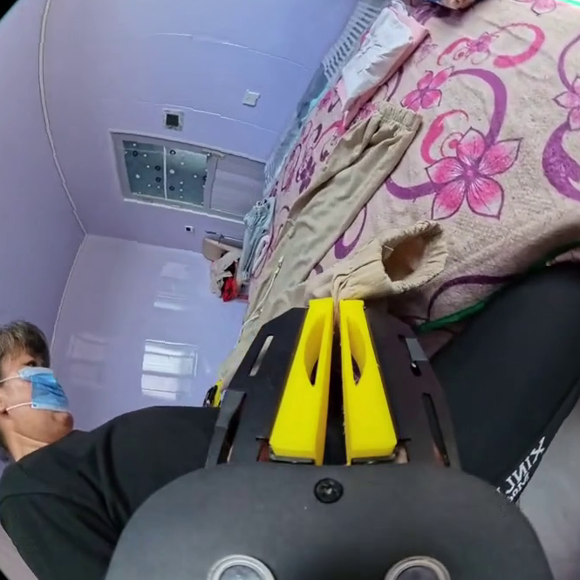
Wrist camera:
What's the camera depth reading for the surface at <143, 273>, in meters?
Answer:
Its depth is about 2.88 meters.
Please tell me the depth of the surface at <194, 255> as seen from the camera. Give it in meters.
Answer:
Around 3.21 meters.
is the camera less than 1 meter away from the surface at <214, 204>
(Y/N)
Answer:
N.
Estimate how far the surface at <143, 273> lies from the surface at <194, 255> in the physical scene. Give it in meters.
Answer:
Estimated: 0.70 meters.
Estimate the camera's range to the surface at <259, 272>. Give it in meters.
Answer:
The depth is 1.24 meters.
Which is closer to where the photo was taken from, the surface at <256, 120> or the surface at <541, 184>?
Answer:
Going with the surface at <541, 184>.
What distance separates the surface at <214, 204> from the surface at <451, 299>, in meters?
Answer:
Roughly 2.57 meters.
